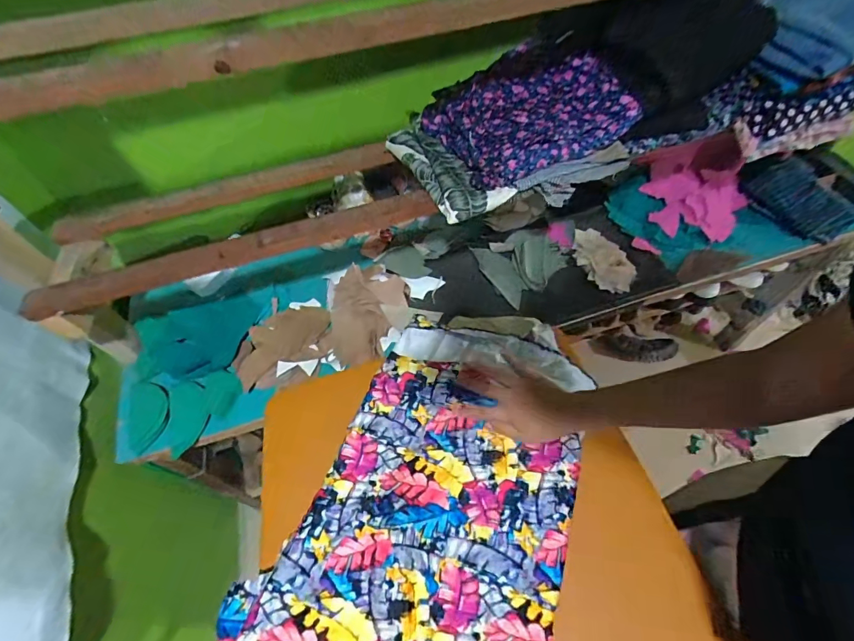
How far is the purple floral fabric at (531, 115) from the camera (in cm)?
62.7
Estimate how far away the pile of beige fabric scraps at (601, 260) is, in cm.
83.9
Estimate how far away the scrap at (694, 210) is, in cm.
90.3
